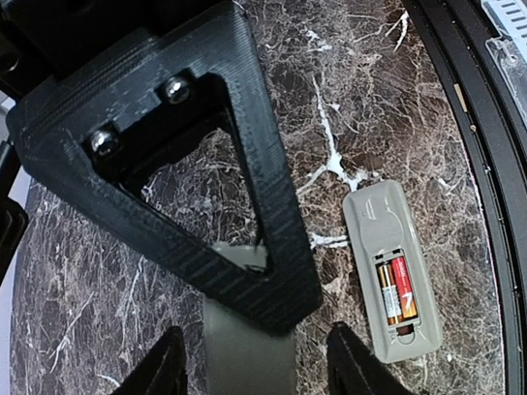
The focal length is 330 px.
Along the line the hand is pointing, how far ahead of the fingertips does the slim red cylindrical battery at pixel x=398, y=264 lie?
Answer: 98 mm forward.
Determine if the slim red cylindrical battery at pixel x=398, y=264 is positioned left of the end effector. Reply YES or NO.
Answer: NO.
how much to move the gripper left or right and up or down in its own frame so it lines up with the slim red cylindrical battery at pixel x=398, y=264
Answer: 100 mm right, then 60 mm down.
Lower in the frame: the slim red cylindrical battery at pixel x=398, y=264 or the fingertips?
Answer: The fingertips.
